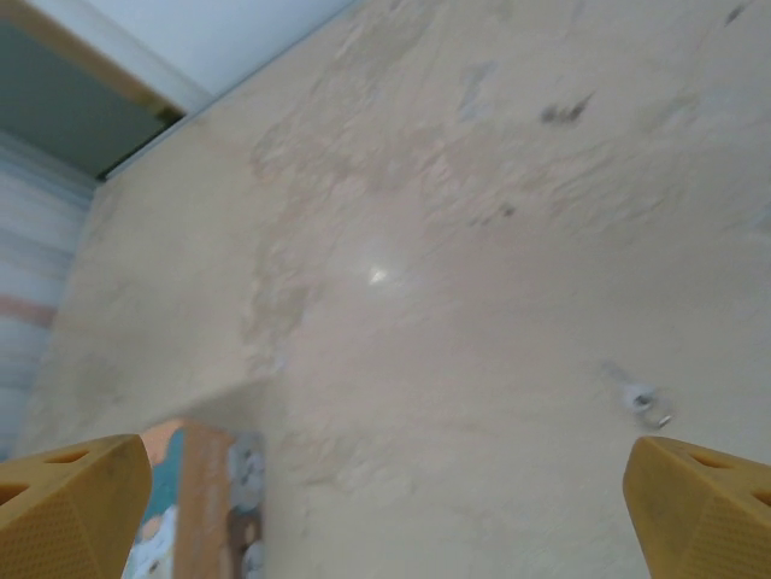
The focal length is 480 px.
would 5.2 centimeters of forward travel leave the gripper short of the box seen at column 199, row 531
Yep.

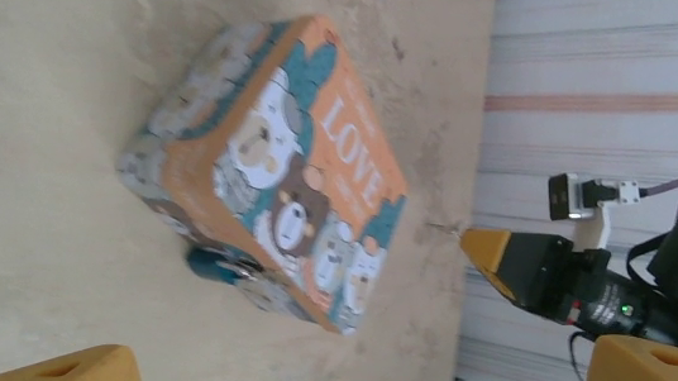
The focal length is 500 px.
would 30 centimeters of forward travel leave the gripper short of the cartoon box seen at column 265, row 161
Nope.

